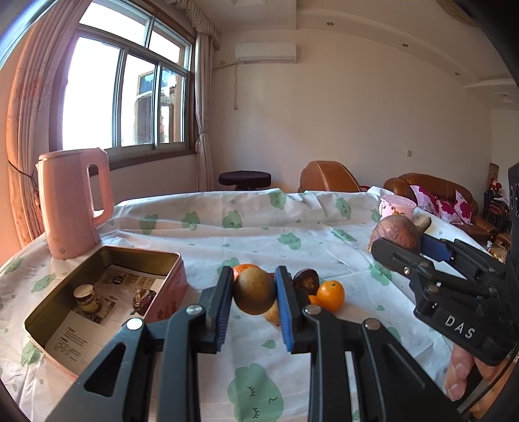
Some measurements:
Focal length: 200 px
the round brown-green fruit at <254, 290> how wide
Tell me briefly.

Around 1.0 inches, I'd say.

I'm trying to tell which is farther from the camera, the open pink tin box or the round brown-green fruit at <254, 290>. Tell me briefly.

It would be the open pink tin box.

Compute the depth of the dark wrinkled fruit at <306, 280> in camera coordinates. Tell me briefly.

I'd estimate 9.3 inches.

